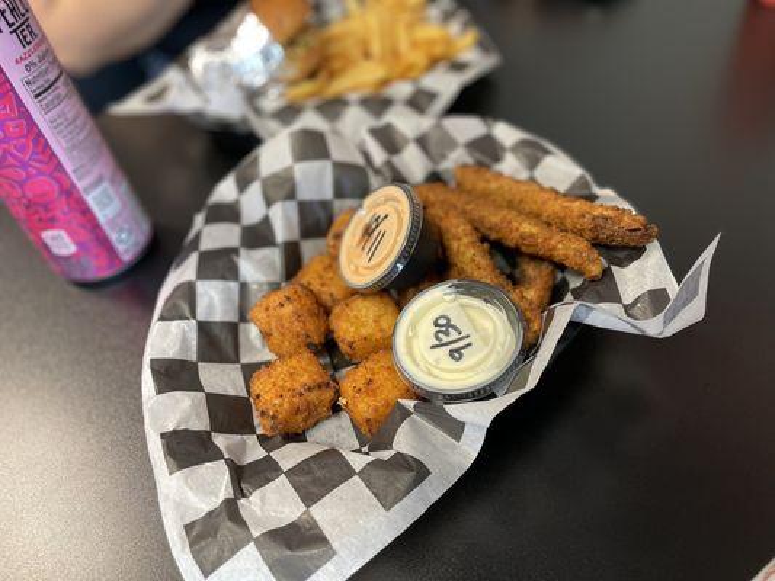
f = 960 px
**Question:** Of the fried mac and cheese bite at x=292, y=394 and the surface at x=18, y=333, which sits deeper in the scene?
**Answer:** The surface at x=18, y=333.

**Question:** Of the surface at x=759, y=169 and the surface at x=489, y=307, which sits deeper in the scene?
**Answer:** The surface at x=759, y=169.

**Question:** Of the plastic sauce cup at x=458, y=342 and the surface at x=508, y=198, which sits deeper in the scene?
**Answer:** The surface at x=508, y=198.

